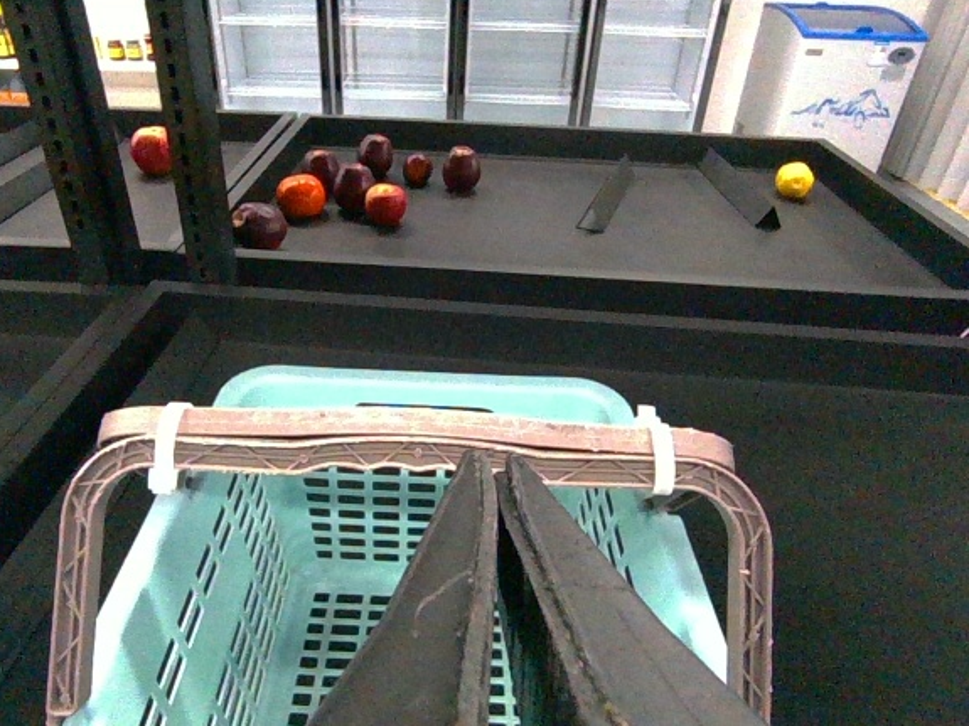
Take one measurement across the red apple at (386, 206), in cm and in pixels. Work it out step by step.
Real span ≈ 7.5 cm
Opposite edges: (386, 184), (386, 226)
Span in pixels = 226 − 184 = 42 px
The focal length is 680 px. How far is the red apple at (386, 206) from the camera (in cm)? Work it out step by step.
Depth = focal length × real span ÷ span in pixels = 680 × 7.5 ÷ 42 = 121.4 cm
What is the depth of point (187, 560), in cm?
37.1
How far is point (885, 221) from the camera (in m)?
1.228
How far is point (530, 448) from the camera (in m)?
0.269
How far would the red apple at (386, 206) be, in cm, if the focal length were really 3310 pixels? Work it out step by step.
Depth = focal length × real span ÷ span in pixels = 3310 × 7.5 ÷ 42 = 591.1 cm
